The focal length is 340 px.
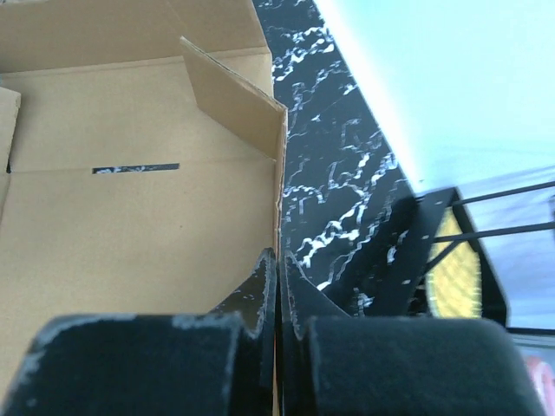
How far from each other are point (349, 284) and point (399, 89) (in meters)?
0.313

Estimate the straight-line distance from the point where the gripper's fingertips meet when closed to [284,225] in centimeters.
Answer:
22.4

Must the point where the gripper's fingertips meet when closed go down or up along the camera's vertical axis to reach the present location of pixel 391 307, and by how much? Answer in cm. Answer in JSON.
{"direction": "down", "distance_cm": 9.0}

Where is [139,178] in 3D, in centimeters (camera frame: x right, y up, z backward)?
(-9.0, 2.1, -21.4)

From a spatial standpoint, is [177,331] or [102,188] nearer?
[177,331]

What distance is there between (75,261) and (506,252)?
64.4 cm

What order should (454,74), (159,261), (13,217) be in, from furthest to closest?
(454,74) > (13,217) > (159,261)

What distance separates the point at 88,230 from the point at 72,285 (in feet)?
0.112

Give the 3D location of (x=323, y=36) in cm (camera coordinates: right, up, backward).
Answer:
(6.1, 25.2, -48.6)

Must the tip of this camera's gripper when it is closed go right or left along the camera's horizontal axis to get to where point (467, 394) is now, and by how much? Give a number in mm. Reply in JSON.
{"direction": "right", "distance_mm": 18}

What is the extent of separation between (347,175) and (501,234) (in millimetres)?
201

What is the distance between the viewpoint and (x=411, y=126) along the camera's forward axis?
54.7cm

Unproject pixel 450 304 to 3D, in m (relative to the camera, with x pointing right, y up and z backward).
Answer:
(0.269, -0.147, -0.534)

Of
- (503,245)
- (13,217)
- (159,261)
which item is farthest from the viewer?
(503,245)

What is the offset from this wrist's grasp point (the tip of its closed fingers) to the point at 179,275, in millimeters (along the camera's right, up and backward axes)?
(-57, -17, -45)

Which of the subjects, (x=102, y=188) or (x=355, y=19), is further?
(x=355, y=19)

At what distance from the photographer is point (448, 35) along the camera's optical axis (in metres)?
0.447

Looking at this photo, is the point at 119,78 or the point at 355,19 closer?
the point at 119,78

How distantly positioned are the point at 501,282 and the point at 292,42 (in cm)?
56.3

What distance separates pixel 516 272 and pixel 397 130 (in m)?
0.335

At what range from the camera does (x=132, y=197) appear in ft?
0.697

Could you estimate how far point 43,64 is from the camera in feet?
0.748

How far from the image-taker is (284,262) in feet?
0.409

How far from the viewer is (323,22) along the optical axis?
0.494m

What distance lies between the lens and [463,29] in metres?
0.435

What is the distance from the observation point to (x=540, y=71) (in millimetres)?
417

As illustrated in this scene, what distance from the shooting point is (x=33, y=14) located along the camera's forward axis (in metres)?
0.192
